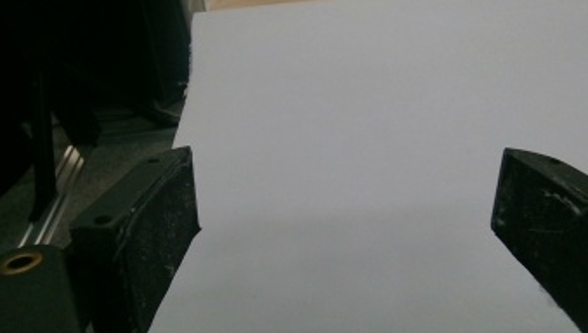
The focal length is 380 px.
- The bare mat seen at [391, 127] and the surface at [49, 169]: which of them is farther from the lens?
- The surface at [49, 169]
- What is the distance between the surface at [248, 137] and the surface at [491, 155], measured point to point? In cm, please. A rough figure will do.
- Approximately 14 centimeters
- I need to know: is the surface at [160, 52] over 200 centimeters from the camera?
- No
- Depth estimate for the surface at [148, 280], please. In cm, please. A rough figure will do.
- Approximately 8 centimeters
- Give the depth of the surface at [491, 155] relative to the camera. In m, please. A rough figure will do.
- Approximately 0.20 meters
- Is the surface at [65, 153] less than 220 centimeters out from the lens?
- Yes
